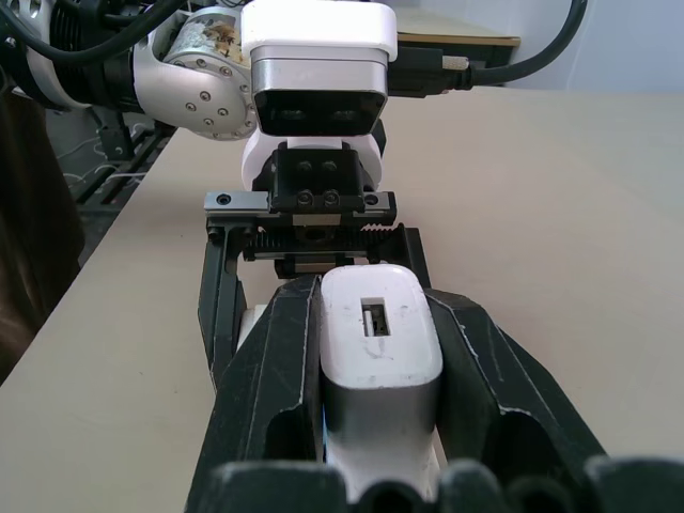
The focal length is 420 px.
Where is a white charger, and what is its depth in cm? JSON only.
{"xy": [378, 363], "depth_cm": 7.4}
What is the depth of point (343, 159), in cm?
16.7
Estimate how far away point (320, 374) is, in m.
0.07
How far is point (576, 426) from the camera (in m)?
0.06
